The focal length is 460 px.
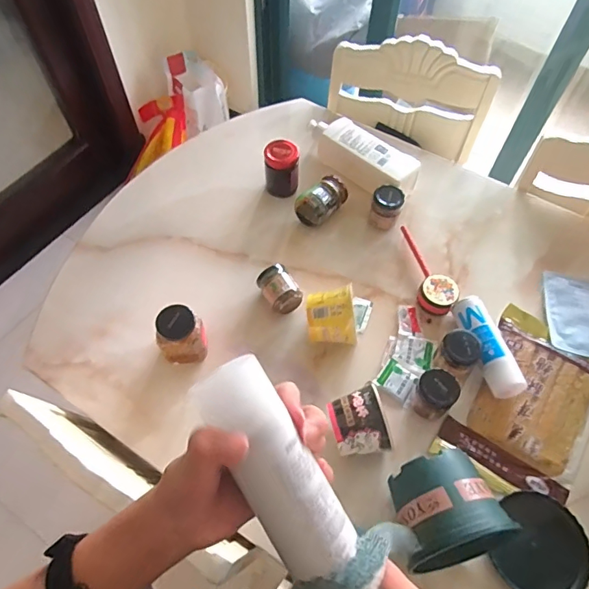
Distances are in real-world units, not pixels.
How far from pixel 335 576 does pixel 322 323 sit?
1.450ft

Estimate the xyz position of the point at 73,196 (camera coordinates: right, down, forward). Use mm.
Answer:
(-870, -384, 1798)

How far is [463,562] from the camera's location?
607mm

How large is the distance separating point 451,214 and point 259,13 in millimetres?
1319

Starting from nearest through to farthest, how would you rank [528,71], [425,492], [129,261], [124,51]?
1. [425,492]
2. [129,261]
3. [124,51]
4. [528,71]

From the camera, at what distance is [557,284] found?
826 millimetres

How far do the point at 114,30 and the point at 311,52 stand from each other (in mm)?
775

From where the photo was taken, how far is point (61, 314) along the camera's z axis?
772mm

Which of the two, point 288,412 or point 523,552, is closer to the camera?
point 288,412

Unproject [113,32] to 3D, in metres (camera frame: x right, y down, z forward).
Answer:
(-0.659, -0.951, 1.660)

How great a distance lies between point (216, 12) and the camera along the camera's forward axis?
71.92 inches

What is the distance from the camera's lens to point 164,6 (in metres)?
1.715

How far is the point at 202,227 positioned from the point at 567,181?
2.381 feet

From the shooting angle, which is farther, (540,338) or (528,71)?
(528,71)

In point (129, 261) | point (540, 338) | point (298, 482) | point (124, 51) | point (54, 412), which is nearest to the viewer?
point (298, 482)

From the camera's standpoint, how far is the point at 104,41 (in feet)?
5.418

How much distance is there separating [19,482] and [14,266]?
80.3cm

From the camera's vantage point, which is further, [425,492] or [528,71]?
[528,71]

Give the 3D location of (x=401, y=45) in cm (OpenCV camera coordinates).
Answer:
(22.7, -53.0, 97.1)

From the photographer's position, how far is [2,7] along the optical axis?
159.0cm

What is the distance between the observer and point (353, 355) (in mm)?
753

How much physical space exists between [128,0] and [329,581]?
1.924 metres

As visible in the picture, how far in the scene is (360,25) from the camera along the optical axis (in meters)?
1.763
